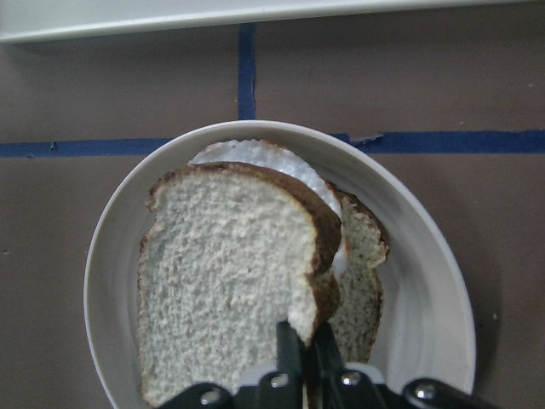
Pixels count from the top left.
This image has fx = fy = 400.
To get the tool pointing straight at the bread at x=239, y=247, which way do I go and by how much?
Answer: left 2.6 cm; up 4.1 cm
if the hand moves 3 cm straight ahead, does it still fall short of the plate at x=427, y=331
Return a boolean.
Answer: false
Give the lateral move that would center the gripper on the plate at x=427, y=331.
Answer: right 5.6 cm
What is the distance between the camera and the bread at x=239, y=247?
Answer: 15.7 cm
